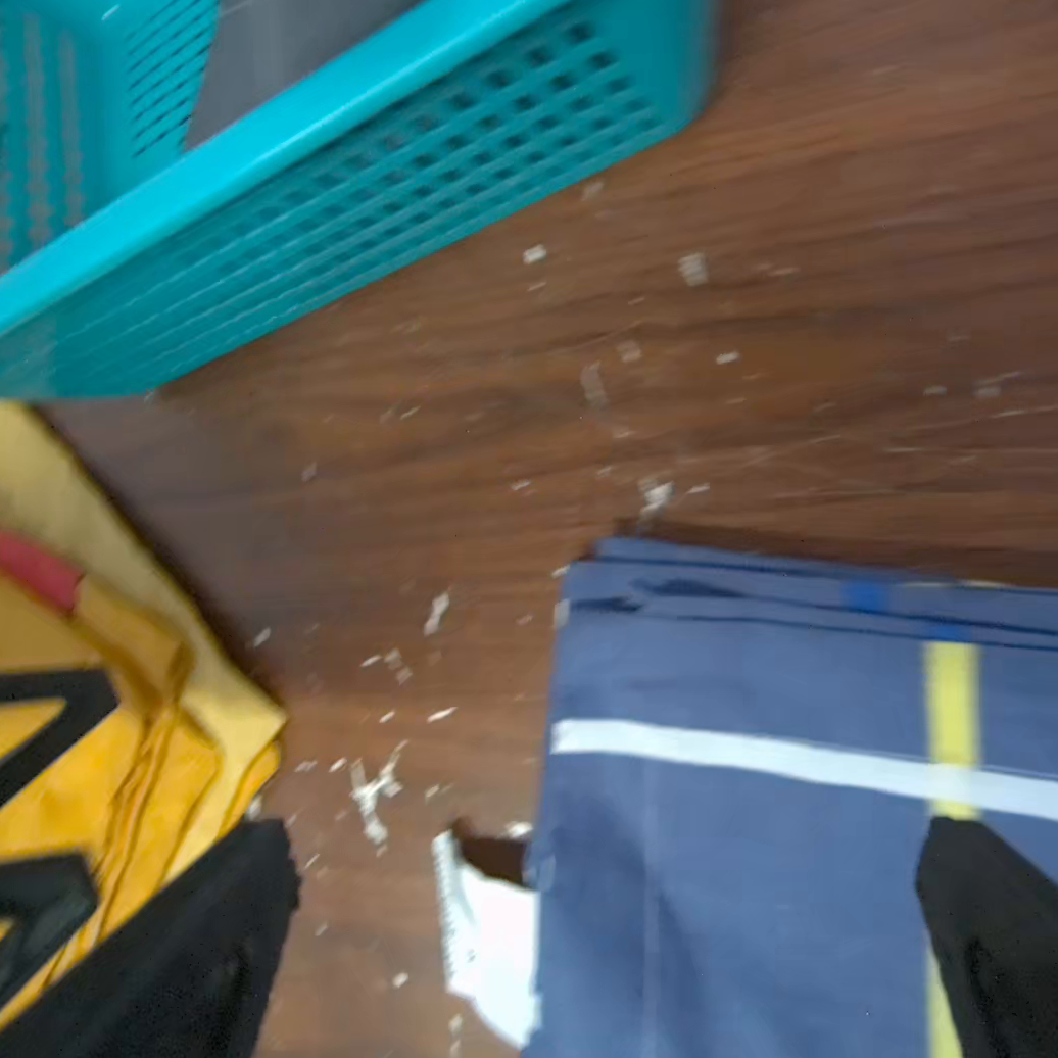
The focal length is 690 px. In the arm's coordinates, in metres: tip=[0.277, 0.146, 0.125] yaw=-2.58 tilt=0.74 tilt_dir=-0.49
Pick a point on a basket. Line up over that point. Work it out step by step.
Basket: at (542, 67)
Spot straight below the gripper: (718, 731)
Error right in the picture ≈ -0.021 m
Error up in the picture ≈ 0.145 m
Picture right, in the arm's axes = (cos(yaw), sin(yaw)) = (cos(-2.58), sin(-2.58)) = (-0.846, -0.533)
Picture up, in the arm's axes = (-sin(yaw), cos(yaw)) = (0.533, -0.846)
Move = error right × picture right + error up × picture up = -0.021 × (-0.846, -0.533) + 0.145 × (0.533, -0.846) = (0.095, -0.111) m
New position = tip + move = (0.277, 0.146) + (0.095, -0.111) = (0.372, 0.035) m
Length of the move = √(0.095² + (-0.111)²) = 0.146 m
Already lined up (within 0.02 m)? 0.146 ≥ 0.02, so no
